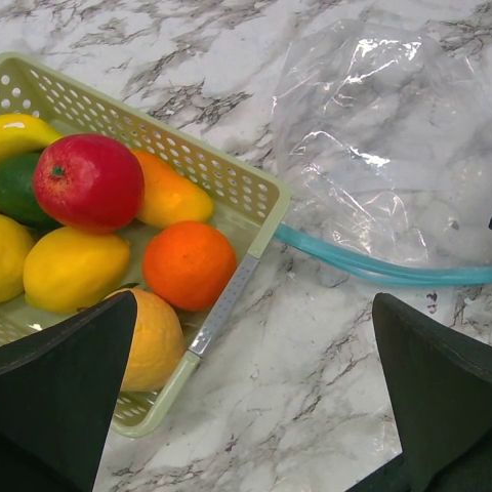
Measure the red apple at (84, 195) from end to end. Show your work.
Physical span ≈ 7.0 cm
Edges: (75, 228), (103, 137)
Apparent span = √((103 − 75)² + (228 − 137)²) = 95 px
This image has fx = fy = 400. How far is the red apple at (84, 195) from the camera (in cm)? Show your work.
Distance from the camera = focal length × physical span / apparent span = 400 × 7.0 / 95 = 29.5 cm
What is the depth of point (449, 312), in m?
0.369
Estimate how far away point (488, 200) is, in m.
0.408
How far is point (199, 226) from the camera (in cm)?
32.0
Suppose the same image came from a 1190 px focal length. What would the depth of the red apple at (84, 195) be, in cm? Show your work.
Distance from the camera = focal length × physical span / apparent span = 1190 × 7.0 / 95 = 87.7 cm
